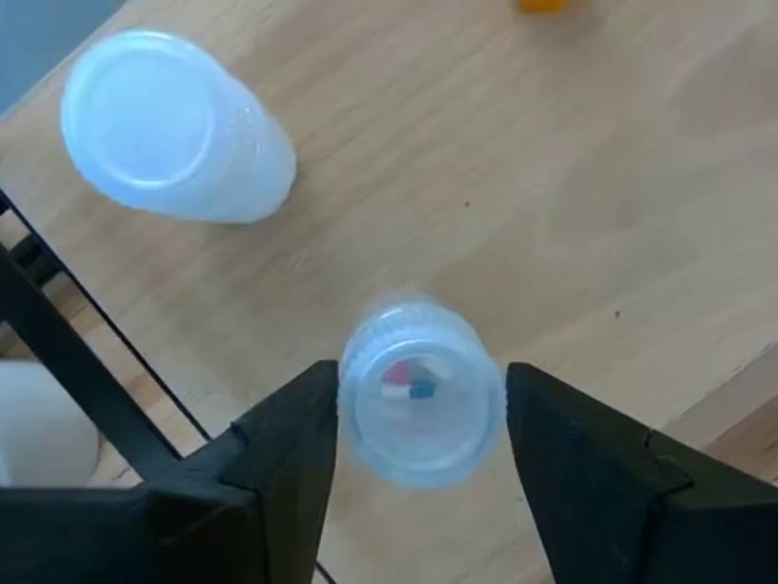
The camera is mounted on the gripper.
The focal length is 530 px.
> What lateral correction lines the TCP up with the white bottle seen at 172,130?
Left: 4.8cm
